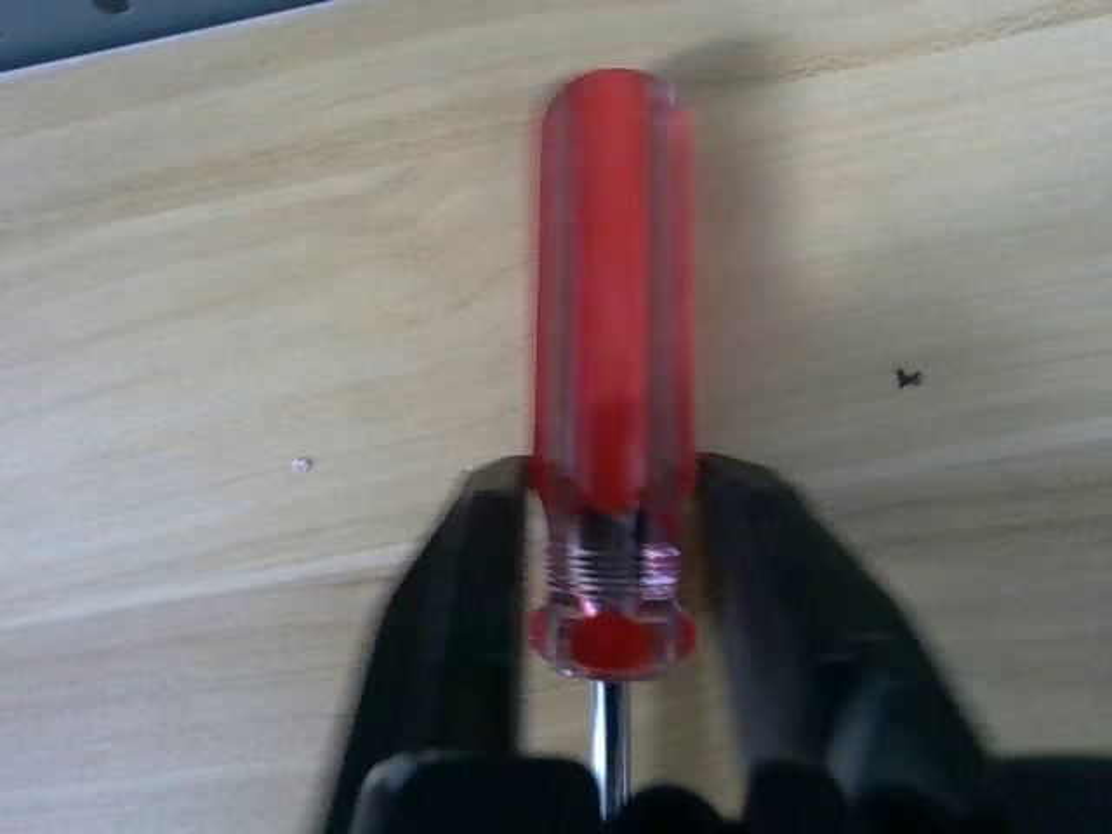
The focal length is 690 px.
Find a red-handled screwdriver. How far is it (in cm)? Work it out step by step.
Position in the image: (608, 313)
Edges: (536, 438), (690, 440)
Size in the image = √((690 - 536)² + (440 - 438)²) = 154 px
True size ≈ 2.4 cm
Distance = focal length · true size / size in the image = 690 · 2.4 / 154 = 10.8 cm
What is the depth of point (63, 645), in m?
0.125
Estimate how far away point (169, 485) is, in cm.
12.7
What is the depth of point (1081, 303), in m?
0.112
